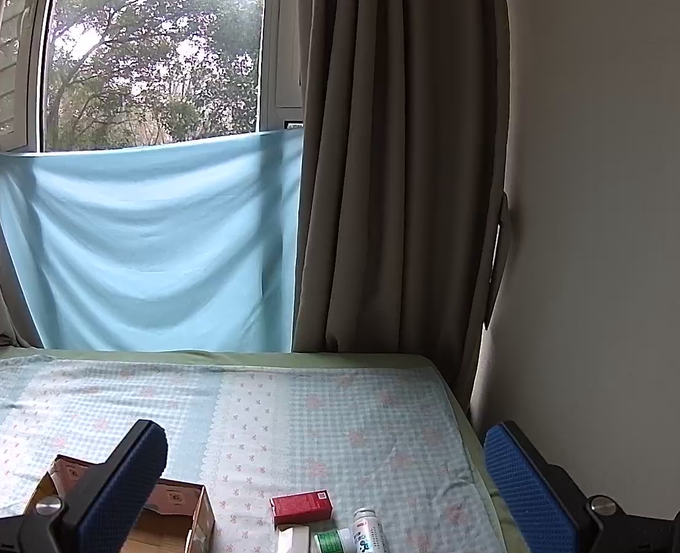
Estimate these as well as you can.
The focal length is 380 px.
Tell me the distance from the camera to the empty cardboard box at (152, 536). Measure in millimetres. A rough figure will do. 440
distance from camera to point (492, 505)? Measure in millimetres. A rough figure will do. 529
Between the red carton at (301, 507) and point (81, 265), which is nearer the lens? red carton at (301, 507)
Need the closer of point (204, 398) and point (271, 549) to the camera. point (271, 549)
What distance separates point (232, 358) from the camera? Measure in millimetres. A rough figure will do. 934
